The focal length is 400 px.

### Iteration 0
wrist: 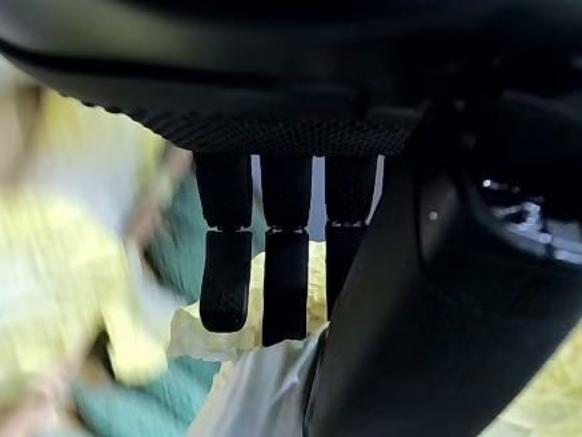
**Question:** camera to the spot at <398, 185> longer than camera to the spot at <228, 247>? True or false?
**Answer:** False.

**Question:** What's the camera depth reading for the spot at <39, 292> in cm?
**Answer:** 25.1 cm.

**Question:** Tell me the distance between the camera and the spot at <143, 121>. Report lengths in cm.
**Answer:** 8.0 cm.

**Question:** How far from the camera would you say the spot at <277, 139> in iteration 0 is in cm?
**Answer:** 8.9 cm.


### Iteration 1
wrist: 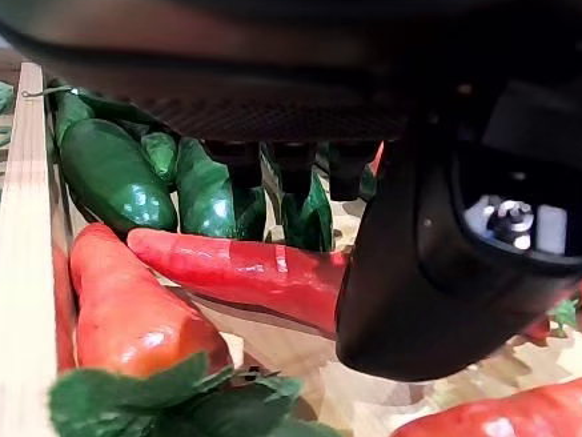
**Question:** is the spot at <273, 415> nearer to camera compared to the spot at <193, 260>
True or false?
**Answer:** True.

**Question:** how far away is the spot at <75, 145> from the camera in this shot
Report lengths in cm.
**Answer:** 22.4 cm.

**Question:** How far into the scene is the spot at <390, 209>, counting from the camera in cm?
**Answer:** 6.5 cm.

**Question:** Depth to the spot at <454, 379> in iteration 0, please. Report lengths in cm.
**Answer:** 5.8 cm.

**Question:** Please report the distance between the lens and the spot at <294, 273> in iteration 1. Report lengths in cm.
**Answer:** 13.7 cm.

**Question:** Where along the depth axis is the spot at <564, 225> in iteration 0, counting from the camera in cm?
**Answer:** 5.2 cm.

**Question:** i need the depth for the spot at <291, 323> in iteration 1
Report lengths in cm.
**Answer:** 14.8 cm.

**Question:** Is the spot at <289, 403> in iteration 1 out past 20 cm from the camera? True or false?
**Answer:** False.

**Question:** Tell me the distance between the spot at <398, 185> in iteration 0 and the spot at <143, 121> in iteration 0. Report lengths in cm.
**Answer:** 5.1 cm.

